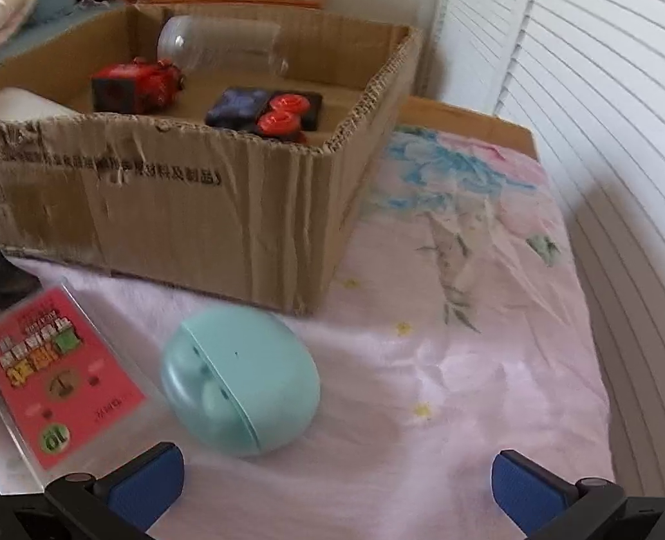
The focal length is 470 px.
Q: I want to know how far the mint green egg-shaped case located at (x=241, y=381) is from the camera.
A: 14.6 centimeters
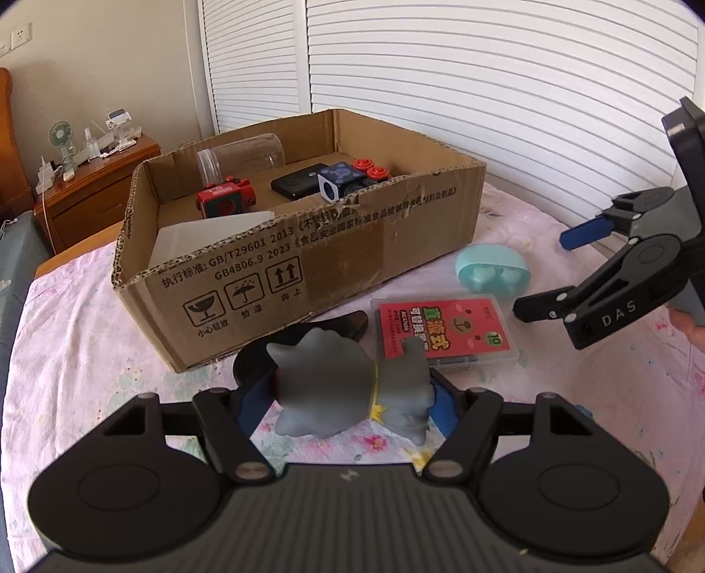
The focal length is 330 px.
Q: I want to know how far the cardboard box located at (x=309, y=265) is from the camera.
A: 18.4 centimeters
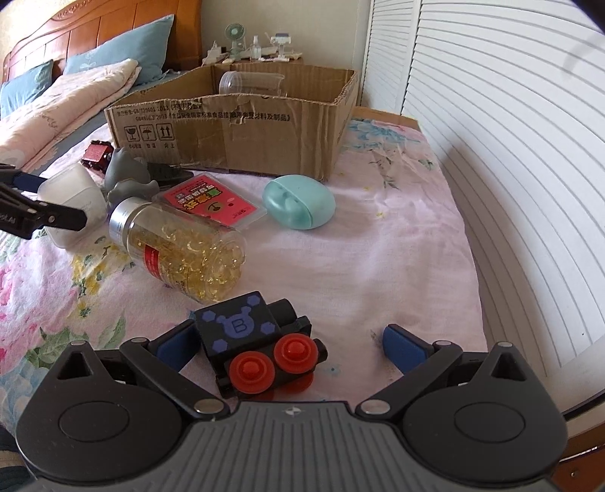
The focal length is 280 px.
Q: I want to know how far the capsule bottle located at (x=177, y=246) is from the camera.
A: 14.5 centimeters
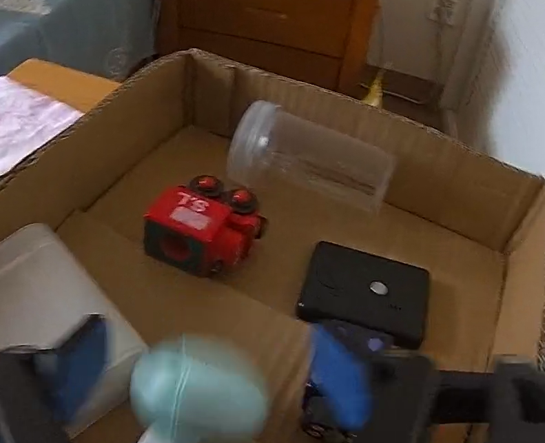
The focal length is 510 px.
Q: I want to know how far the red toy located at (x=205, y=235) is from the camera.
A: 24.6 centimeters
